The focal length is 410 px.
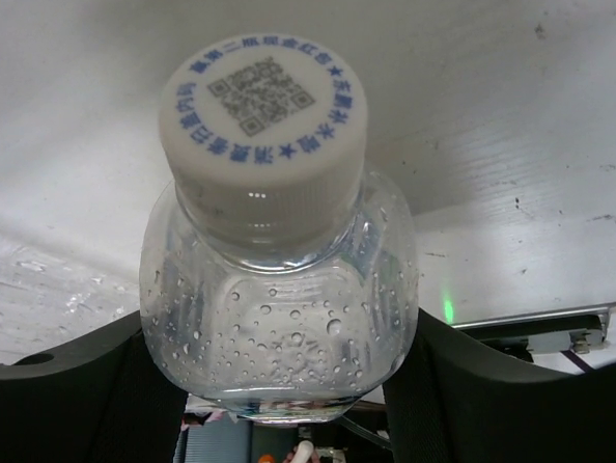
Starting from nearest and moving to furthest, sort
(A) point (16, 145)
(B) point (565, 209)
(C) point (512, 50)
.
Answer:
(C) point (512, 50), (A) point (16, 145), (B) point (565, 209)

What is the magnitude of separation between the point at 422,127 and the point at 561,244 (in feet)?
0.376

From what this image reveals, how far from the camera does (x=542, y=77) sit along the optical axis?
0.333 feet

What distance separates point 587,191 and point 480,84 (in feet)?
0.249

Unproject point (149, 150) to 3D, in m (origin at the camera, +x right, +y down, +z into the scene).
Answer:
(-0.050, -0.025, 0.127)

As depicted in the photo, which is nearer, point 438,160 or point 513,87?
point 513,87

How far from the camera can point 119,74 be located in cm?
10.1

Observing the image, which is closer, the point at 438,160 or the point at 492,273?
the point at 438,160

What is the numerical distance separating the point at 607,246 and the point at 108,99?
213 mm

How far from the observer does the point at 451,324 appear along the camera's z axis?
12.22 inches

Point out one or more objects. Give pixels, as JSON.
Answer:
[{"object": "clear bottle", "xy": [280, 328]}]

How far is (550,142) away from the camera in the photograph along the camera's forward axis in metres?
0.123

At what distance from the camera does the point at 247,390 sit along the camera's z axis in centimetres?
8.5

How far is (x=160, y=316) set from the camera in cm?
8.9

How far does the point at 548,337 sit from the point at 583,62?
28.3cm

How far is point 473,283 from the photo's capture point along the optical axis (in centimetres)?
23.3

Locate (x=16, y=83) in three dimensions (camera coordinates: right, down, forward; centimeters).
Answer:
(-7.5, -3.8, 10.3)

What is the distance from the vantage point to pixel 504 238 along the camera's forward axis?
7.10 inches
